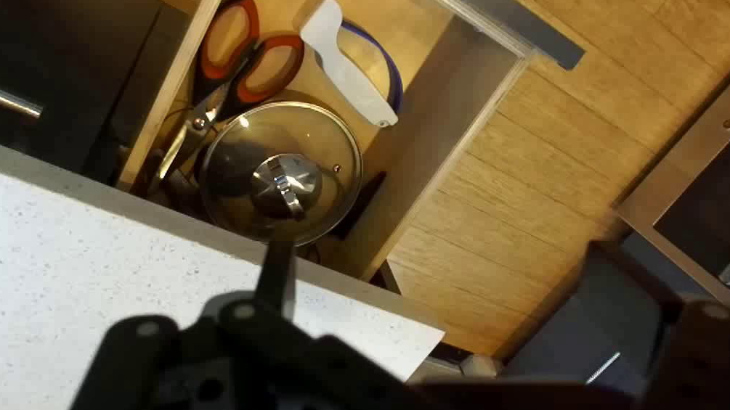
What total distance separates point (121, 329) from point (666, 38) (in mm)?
1717

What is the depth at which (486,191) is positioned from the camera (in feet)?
5.370

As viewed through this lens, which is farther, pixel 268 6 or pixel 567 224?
pixel 567 224

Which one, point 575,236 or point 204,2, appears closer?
point 204,2

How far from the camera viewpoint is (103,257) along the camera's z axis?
40.0cm

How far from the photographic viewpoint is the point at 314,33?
1.630ft

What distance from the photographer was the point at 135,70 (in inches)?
26.81

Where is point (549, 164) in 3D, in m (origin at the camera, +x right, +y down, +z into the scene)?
(0.553, -0.123, 1.638)

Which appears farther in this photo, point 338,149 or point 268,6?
point 338,149

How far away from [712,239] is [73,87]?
5.346 feet

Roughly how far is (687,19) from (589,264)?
64.46 inches

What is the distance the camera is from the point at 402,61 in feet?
1.786

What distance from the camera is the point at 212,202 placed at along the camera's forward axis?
53.8cm

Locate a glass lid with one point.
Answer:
[282,170]

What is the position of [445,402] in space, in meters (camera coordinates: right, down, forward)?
(0.013, 0.032, 0.087)

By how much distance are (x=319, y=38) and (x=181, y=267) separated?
0.245 metres

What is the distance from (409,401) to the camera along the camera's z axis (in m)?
0.082

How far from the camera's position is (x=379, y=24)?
0.521m
